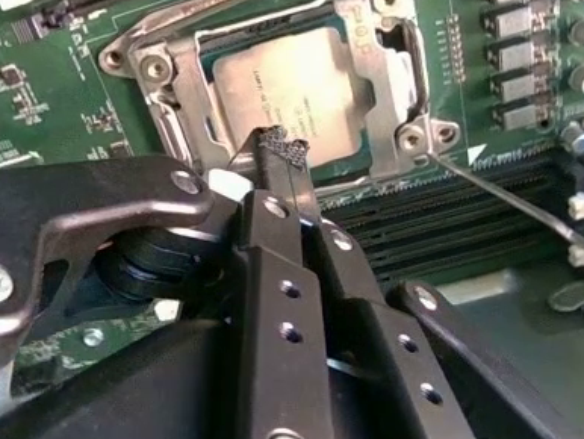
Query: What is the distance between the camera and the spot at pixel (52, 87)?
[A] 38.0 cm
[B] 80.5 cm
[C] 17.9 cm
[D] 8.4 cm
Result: C
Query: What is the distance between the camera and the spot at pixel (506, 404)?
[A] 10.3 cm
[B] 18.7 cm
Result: A
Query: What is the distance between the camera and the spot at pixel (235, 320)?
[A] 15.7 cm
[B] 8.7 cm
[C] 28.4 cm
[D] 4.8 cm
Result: B
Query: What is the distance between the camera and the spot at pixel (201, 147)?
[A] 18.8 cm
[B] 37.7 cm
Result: A
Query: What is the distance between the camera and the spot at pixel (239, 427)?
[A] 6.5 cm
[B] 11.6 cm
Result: A
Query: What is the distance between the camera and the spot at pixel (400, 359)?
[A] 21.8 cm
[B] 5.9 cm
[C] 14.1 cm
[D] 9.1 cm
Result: D
